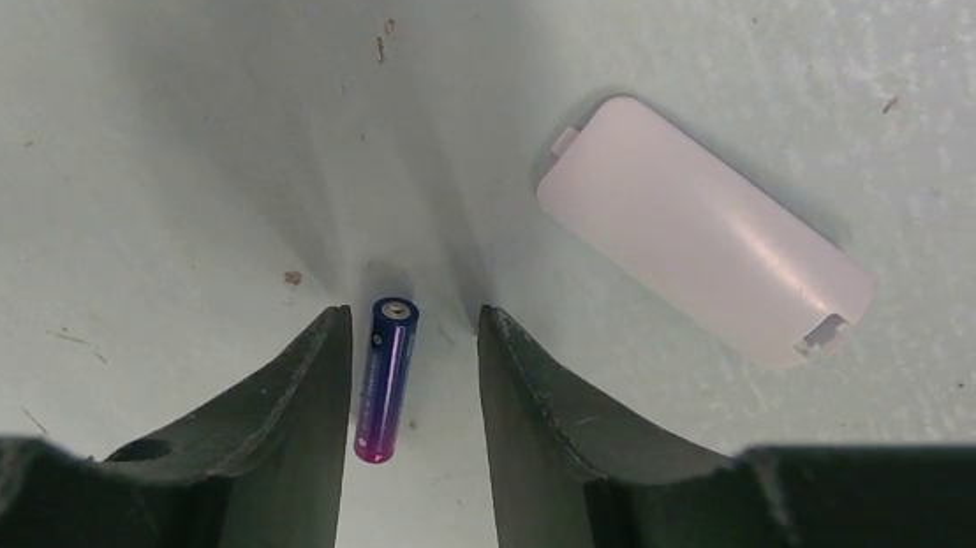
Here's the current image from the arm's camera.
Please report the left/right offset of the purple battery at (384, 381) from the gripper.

Left by 0.7cm

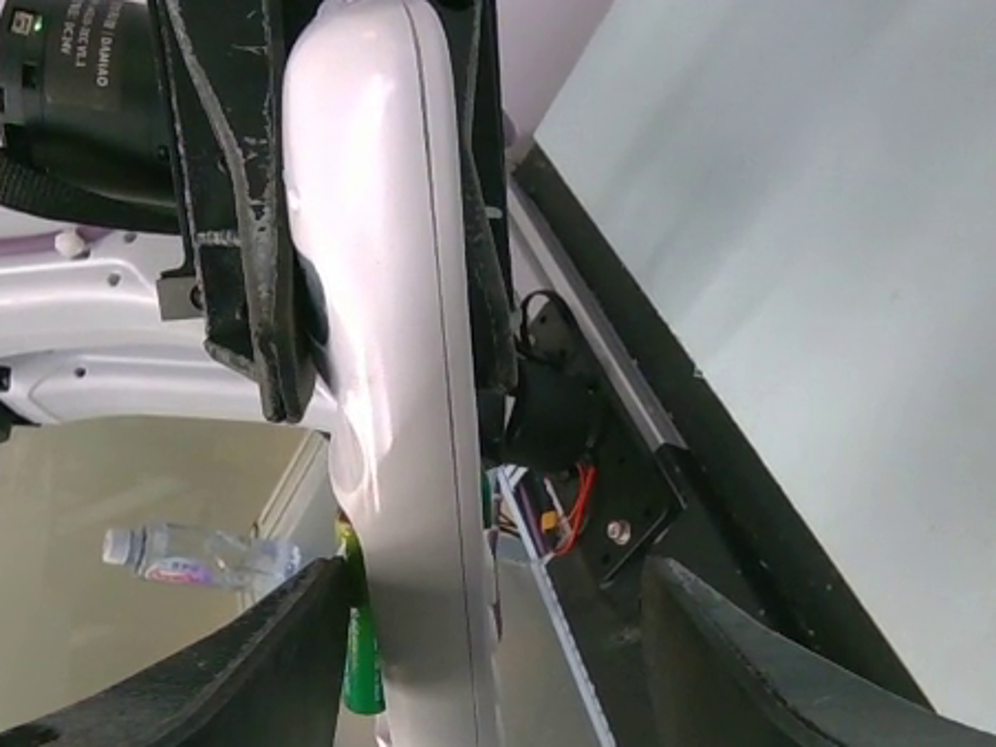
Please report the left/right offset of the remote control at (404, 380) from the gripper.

Left by 1.1cm

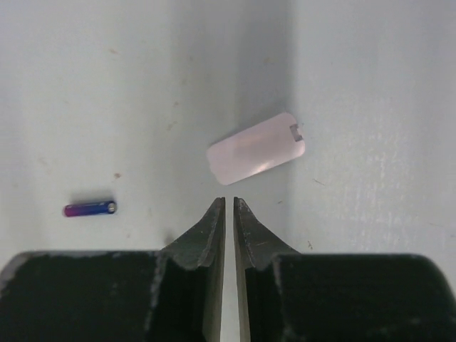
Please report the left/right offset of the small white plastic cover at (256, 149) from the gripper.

Right by 1.7cm

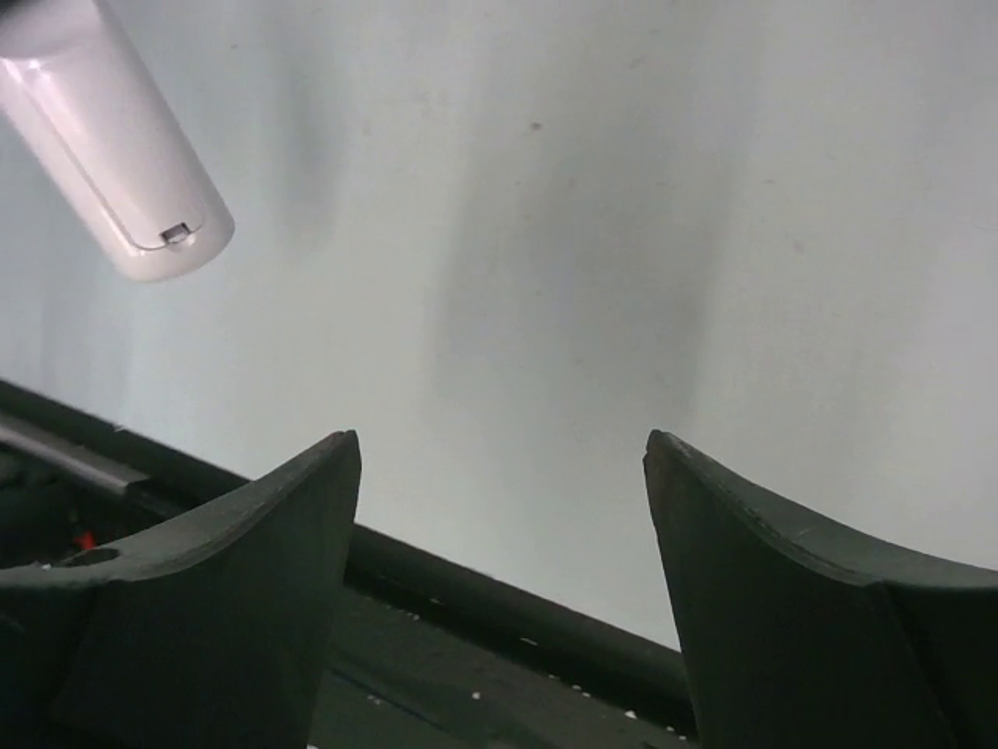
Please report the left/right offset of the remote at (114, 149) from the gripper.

Left by 12.7cm

